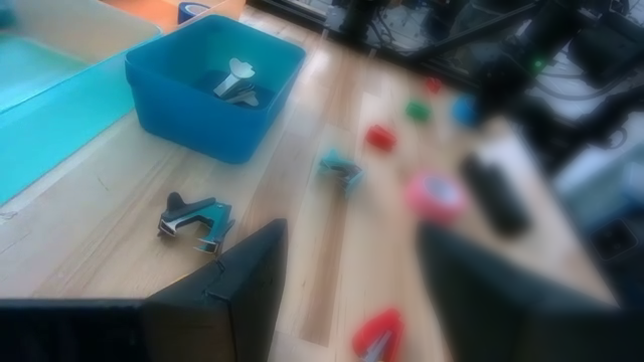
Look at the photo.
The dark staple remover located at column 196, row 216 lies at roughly 0.236 metres from the camera.
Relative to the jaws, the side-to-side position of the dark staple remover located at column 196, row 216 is 0.104 metres to the left.
